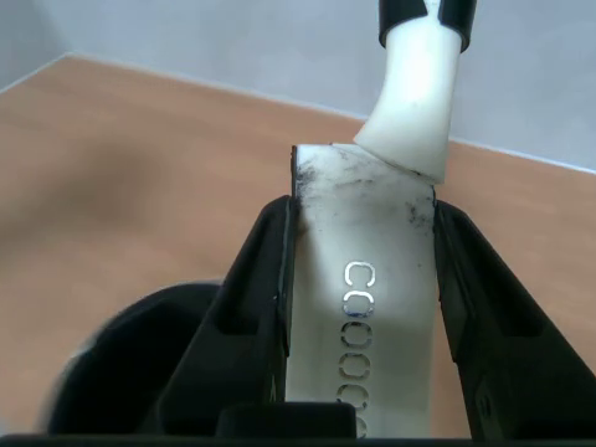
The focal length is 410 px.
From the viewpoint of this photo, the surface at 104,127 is 32.5 inches away.
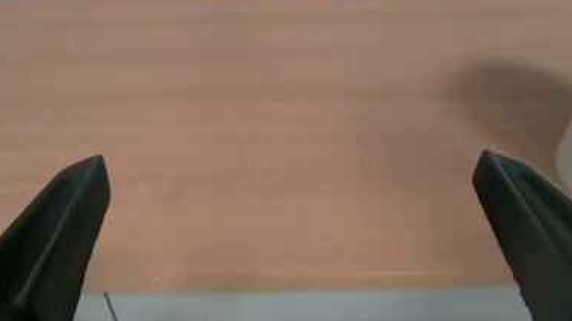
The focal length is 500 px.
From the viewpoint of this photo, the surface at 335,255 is 14.6 inches away.
